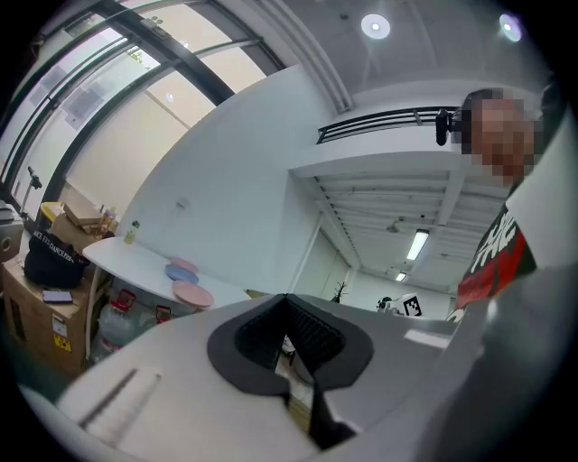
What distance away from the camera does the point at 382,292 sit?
4291 mm

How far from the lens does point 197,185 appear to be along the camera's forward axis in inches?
42.04

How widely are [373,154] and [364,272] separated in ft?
17.189

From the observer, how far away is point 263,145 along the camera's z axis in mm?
1499

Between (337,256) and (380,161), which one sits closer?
(380,161)

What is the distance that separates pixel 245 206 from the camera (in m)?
1.457

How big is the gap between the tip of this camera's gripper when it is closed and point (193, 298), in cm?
78.4

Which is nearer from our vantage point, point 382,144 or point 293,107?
point 382,144

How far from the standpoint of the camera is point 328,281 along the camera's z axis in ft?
12.369

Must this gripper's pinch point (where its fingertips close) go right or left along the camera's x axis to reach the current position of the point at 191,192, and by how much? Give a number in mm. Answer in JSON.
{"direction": "left", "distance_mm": 854}

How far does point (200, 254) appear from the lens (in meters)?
1.159

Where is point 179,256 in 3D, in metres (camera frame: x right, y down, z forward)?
(-0.959, 0.250, 1.019)

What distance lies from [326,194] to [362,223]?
108.2 centimetres

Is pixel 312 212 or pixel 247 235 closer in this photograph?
pixel 247 235

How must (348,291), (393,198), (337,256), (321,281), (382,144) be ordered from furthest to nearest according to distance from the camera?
(348,291) > (337,256) > (321,281) > (393,198) > (382,144)

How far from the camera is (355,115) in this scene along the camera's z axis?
86.45 inches

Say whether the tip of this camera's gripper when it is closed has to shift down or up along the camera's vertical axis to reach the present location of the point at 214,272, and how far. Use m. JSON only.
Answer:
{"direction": "down", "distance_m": 0.395}

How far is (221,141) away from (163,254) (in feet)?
3.888

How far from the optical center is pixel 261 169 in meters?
1.539

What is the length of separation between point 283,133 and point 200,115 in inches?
42.98

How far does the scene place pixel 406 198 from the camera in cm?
156.9

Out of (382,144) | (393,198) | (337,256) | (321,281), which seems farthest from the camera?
(337,256)

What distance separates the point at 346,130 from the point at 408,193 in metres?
1.432

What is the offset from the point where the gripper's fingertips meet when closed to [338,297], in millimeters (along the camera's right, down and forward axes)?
(1341, 1758, 3139)

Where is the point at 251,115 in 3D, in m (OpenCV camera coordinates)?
(-0.417, -1.344, 1.304)

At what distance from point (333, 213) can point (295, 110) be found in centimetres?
205.3

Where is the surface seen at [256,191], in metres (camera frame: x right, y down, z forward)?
(-0.359, -0.431, 1.530)
